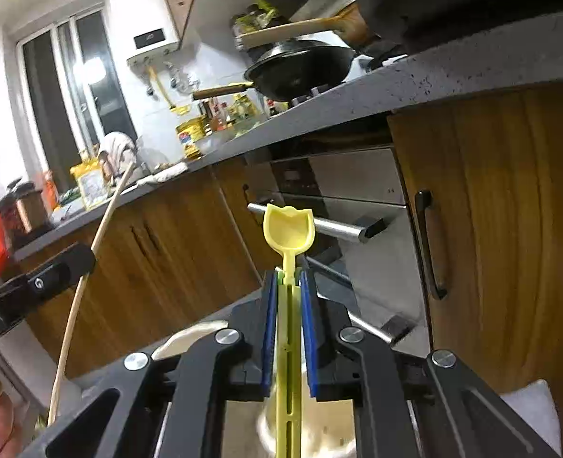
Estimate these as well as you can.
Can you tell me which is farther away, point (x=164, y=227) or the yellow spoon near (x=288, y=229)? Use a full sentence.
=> Between point (x=164, y=227) and the yellow spoon near (x=288, y=229), the one lying at greater depth is point (x=164, y=227).
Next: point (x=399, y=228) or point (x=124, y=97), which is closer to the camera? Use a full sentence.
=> Of point (x=399, y=228) and point (x=124, y=97), the shallower in depth is point (x=399, y=228).
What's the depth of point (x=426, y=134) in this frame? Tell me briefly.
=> Point (x=426, y=134) has a depth from the camera of 0.265m.
